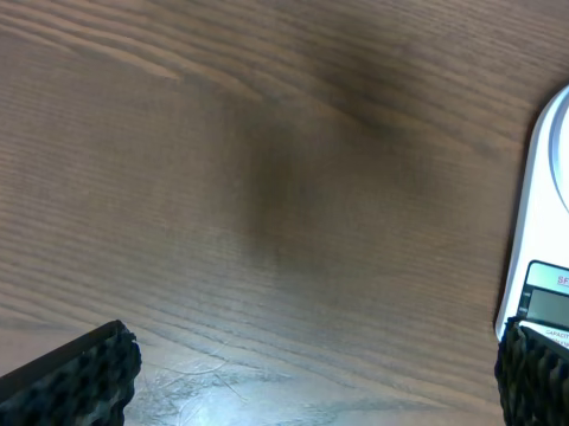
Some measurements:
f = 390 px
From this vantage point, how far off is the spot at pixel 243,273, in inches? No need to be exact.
Roughly 10 in
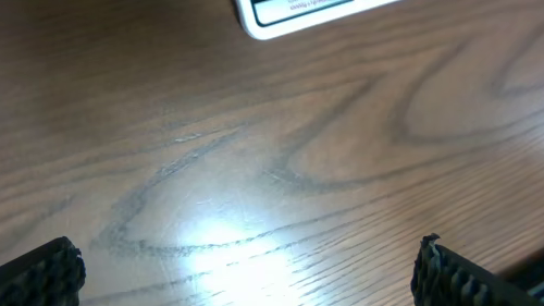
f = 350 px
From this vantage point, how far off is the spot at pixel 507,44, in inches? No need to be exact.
Roughly 11 in
